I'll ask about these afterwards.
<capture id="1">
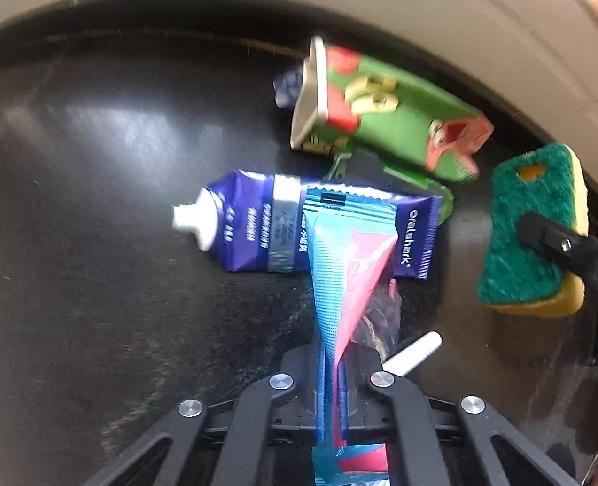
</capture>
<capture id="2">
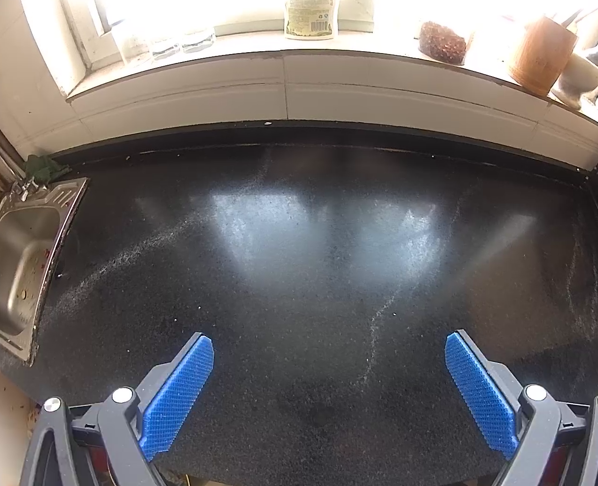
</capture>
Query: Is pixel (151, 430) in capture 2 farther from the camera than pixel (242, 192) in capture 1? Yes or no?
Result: No.
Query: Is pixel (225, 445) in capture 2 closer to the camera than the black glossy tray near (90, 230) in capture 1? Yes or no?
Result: No.
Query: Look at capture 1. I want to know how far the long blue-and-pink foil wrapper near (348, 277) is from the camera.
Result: 9.8cm.
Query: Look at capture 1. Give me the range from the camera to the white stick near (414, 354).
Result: 15.6cm.
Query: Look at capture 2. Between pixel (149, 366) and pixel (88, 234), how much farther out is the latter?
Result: 10.9cm.
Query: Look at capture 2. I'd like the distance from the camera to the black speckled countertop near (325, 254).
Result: 37.2cm.
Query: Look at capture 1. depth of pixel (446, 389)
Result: 16.6cm.
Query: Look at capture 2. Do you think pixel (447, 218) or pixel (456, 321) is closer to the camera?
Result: Pixel (456, 321).
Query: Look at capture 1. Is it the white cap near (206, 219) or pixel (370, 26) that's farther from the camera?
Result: Pixel (370, 26).
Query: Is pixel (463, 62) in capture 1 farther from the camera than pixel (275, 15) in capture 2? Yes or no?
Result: No.
